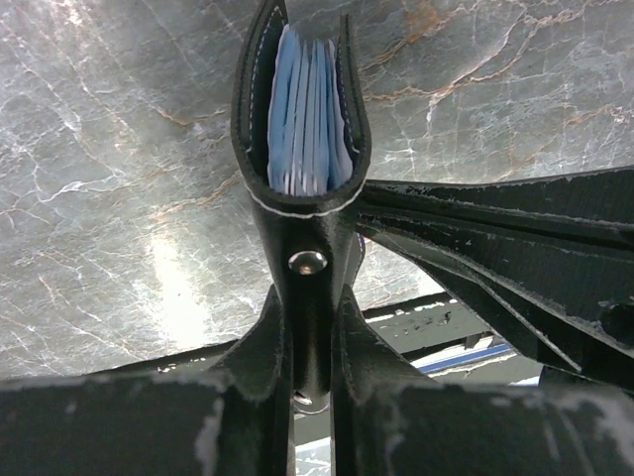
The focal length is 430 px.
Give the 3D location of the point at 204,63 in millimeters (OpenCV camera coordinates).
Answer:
(-32, -50, 123)

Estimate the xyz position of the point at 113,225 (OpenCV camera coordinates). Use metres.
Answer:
(-0.071, -0.004, 0.149)

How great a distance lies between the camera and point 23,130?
0.400 ft

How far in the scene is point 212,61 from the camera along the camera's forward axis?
12.4 cm

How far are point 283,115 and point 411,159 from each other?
9.0cm

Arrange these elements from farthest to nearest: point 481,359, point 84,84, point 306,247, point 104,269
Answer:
point 481,359 > point 104,269 > point 84,84 > point 306,247

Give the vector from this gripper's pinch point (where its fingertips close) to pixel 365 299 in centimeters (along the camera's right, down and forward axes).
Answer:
(2.4, 1.2, 6.4)

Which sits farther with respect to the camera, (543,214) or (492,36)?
(492,36)

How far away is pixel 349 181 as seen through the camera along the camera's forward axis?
0.238 ft

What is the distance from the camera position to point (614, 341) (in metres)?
0.080

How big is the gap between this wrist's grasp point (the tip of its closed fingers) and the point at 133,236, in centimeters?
6.9

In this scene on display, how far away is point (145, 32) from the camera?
0.114m

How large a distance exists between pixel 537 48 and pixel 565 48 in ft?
0.039

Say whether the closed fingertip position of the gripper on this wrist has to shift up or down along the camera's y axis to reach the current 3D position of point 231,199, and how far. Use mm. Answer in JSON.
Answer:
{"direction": "up", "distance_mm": 33}

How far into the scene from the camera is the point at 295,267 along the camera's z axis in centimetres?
7.9

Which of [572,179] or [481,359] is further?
[481,359]

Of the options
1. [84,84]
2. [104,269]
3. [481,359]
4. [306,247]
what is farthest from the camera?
[481,359]

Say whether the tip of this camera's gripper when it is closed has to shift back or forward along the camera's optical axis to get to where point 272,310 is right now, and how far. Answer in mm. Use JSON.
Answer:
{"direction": "back", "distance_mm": 41}

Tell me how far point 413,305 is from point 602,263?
0.148 metres

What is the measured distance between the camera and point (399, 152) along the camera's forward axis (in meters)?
0.161

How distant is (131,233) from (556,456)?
0.149 meters

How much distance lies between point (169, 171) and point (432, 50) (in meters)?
0.095

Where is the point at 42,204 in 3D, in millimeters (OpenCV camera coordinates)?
(-89, -11, 138)

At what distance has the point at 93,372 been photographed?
0.194 meters

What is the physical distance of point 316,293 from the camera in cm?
8.5

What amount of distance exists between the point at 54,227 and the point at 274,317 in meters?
0.089

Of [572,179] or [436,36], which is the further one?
[436,36]
